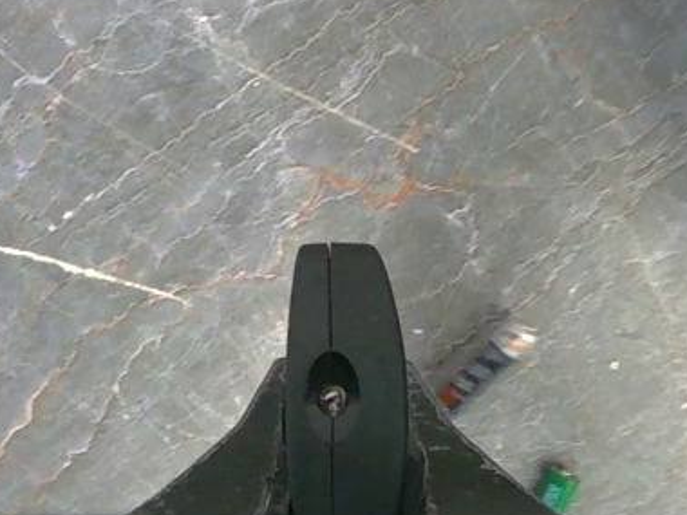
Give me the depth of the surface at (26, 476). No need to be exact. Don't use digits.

two hundred seventy millimetres

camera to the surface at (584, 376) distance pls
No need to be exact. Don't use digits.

two hundred forty-six millimetres

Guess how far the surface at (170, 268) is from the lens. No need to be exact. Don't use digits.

two hundred fifty-nine millimetres

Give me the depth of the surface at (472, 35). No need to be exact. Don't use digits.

two hundred forty-three millimetres

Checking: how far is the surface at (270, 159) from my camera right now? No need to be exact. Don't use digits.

two hundred fifty-three millimetres

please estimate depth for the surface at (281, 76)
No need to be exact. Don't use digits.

two hundred fifty millimetres

